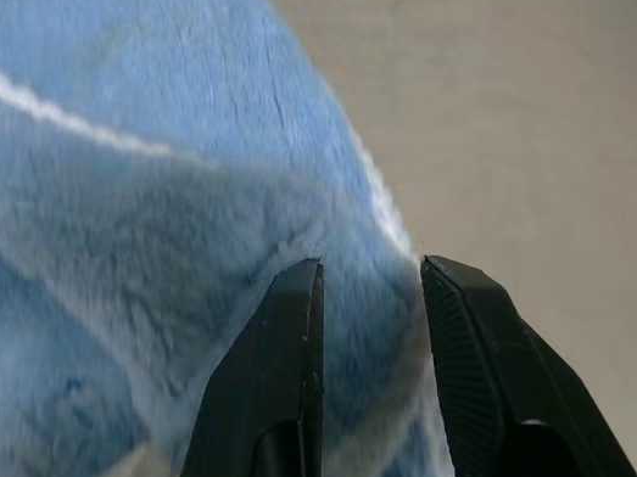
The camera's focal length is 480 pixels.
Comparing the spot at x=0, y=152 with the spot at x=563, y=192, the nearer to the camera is the spot at x=0, y=152.
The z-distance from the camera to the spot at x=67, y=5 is 13.5 centimeters.
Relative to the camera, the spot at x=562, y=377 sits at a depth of 6.6 centimeters.
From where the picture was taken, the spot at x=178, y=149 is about 11.2 centimeters away.
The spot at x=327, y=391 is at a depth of 9.4 centimeters.
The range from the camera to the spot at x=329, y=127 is 13.0 centimeters.
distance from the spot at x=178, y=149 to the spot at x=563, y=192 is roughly 10.3 centimeters
